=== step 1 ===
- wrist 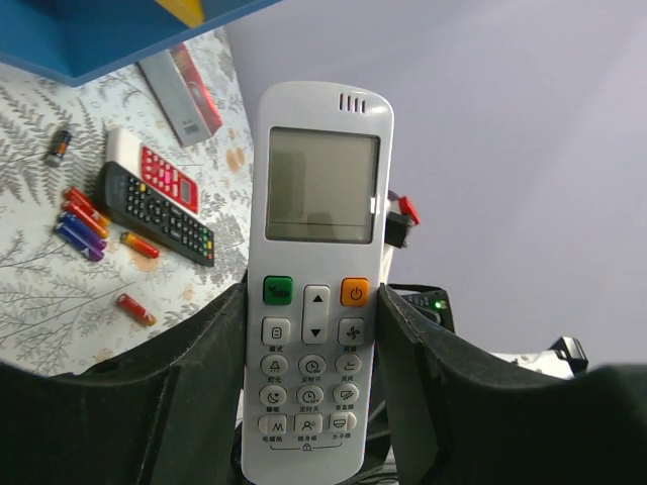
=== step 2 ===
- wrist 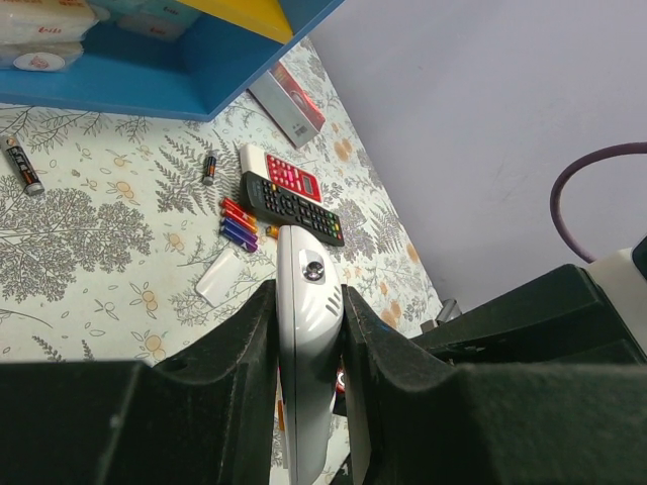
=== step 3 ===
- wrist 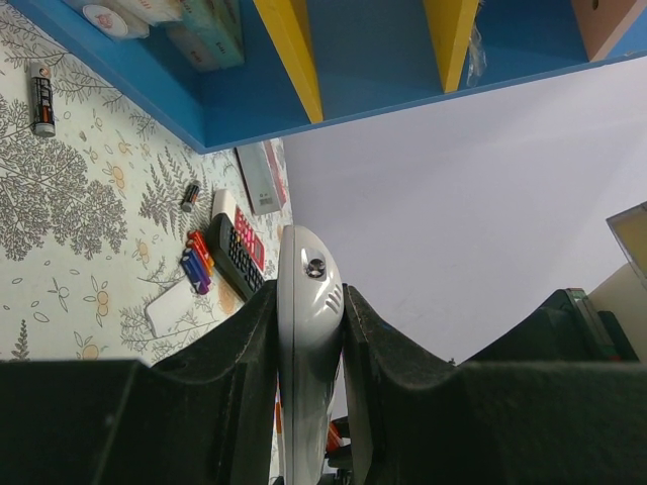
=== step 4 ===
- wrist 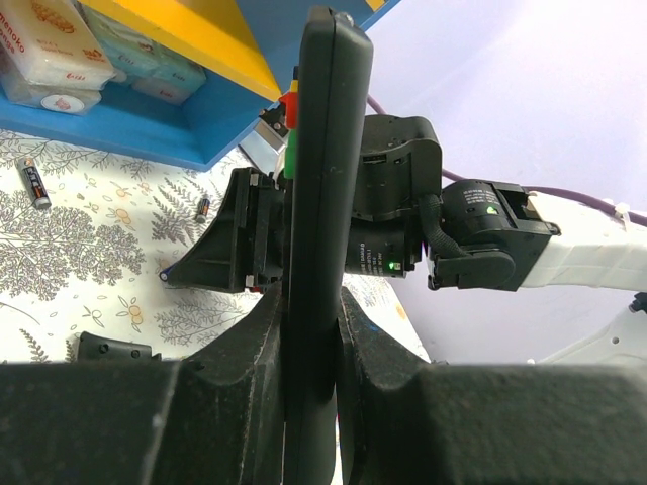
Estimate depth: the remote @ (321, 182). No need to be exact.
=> 8 cm
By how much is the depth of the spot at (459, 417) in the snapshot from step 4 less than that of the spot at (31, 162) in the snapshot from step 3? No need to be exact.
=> 19 cm
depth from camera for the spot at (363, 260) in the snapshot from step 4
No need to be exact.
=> 30 cm
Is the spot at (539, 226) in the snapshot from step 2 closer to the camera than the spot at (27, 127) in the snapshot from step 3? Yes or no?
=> no
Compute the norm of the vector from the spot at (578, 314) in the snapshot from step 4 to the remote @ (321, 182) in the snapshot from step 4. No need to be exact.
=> 78 cm
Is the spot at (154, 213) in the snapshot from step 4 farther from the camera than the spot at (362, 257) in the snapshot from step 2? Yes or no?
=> no
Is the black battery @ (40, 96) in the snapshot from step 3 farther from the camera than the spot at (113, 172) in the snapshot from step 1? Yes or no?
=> no
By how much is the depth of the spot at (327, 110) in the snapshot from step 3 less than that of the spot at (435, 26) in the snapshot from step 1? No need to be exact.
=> 28 cm
